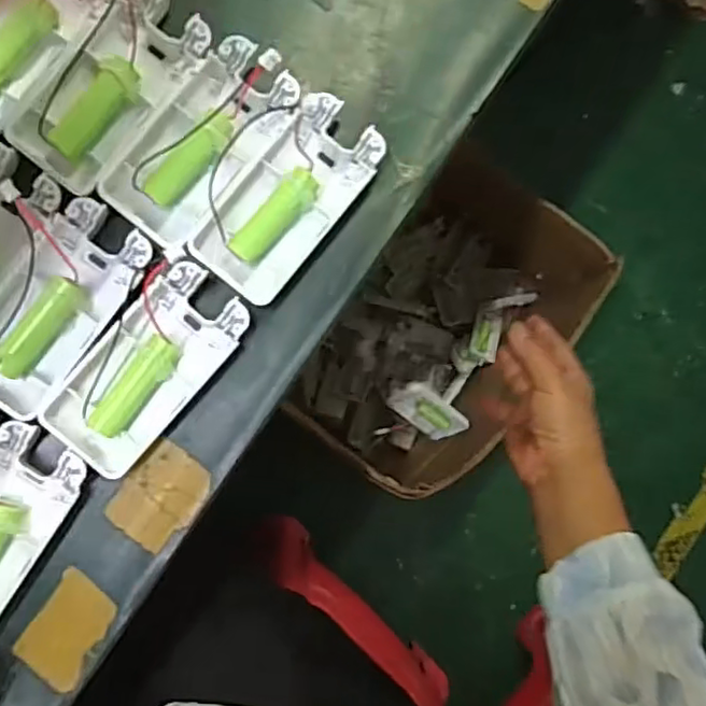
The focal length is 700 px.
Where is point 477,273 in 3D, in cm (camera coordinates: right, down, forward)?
(17.7, -11.2, 100.8)

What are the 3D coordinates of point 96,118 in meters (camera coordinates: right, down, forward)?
(-0.113, -0.103, 0.310)

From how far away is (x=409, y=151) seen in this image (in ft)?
1.090

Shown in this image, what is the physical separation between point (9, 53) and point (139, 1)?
0.199 feet

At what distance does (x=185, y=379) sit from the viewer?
0.314 metres

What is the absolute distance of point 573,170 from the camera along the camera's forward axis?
3.477ft

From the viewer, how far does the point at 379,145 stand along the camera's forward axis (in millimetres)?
318

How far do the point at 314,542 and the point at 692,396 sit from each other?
606mm

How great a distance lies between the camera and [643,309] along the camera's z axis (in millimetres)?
1069

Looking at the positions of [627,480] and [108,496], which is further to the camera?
[627,480]

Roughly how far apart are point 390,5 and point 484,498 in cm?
82.3

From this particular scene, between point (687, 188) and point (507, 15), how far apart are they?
2.702 feet

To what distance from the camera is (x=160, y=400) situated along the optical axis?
0.315 m

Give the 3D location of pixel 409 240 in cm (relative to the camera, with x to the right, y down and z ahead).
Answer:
(7.9, -15.8, 99.7)

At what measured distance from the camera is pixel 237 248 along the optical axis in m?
0.313

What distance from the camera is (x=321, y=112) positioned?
320mm

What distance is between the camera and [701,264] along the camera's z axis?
1038 millimetres

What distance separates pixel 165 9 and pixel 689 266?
0.926 m

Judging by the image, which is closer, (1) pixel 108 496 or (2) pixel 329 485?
(1) pixel 108 496

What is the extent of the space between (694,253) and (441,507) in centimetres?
52.6

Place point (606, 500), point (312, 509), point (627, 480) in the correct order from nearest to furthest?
1. point (606, 500)
2. point (312, 509)
3. point (627, 480)

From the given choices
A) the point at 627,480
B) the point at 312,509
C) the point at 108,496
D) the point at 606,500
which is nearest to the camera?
the point at 108,496
